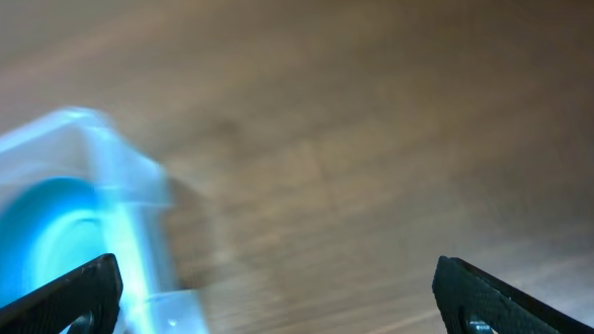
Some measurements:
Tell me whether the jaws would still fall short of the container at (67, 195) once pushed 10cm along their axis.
Yes
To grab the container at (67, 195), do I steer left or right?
That's left.
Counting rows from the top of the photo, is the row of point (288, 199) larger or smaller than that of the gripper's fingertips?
The row number is smaller for point (288, 199).
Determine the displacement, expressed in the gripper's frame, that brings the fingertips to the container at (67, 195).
The gripper should go 25.0cm left, 13.0cm down and 24.2cm forward.
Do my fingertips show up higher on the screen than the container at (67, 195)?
No.
